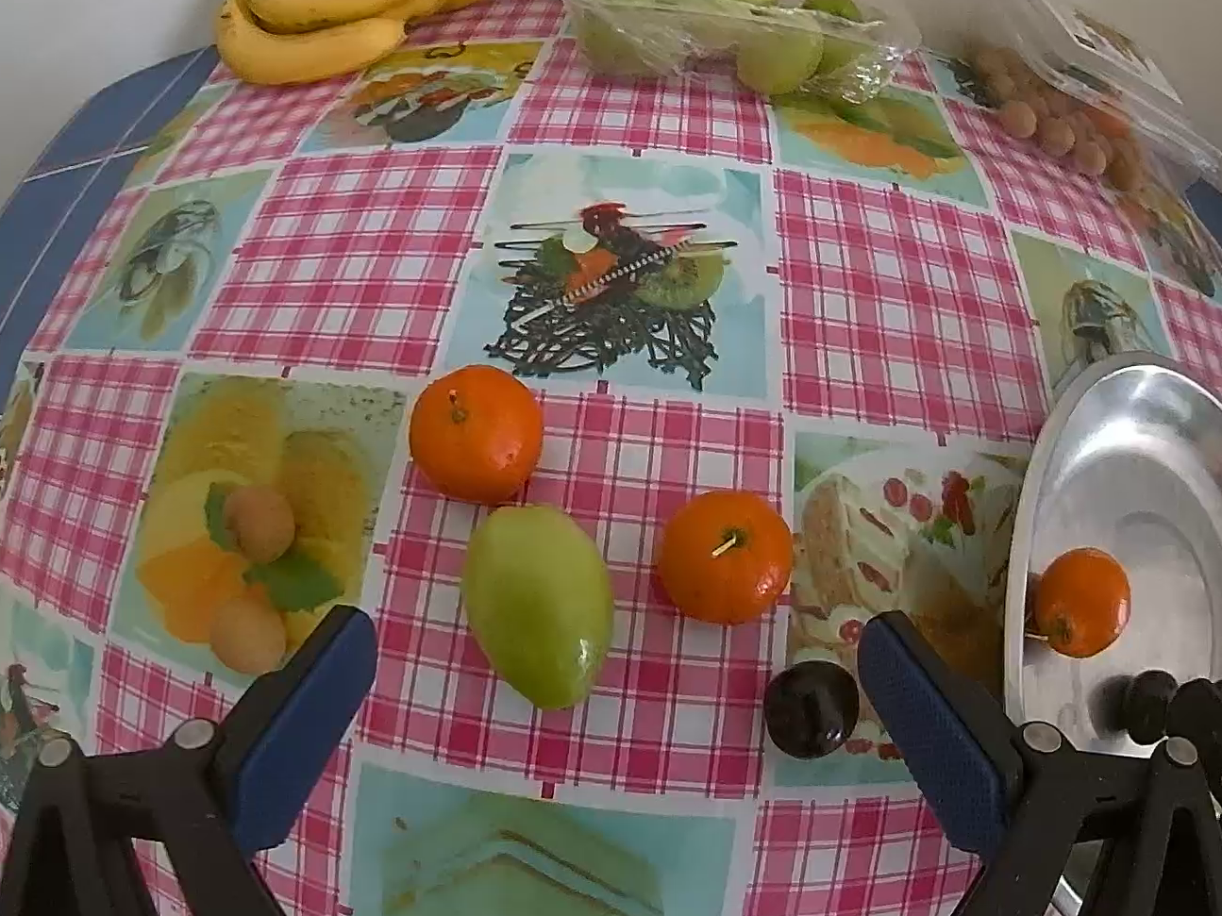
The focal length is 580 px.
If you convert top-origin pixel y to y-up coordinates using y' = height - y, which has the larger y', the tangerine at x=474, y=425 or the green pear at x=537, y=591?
the tangerine
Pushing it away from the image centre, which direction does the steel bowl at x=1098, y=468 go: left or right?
right
